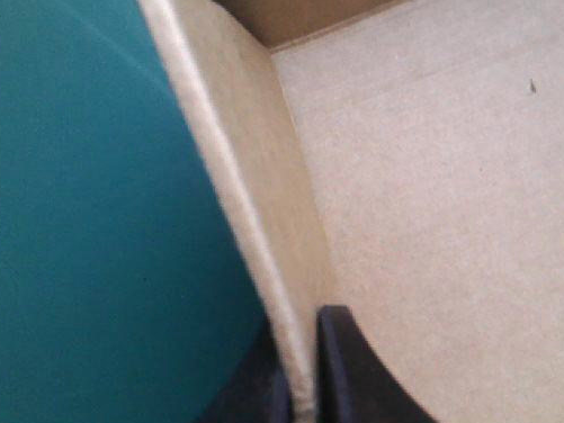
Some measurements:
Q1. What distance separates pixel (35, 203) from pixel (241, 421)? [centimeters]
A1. Around 12.8cm

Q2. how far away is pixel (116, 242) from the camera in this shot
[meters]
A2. Around 0.179m

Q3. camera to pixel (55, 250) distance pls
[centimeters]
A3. Around 18.0cm

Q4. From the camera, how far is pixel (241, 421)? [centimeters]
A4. Around 7.7cm

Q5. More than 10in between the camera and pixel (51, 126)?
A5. No

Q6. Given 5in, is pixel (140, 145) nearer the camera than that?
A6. No

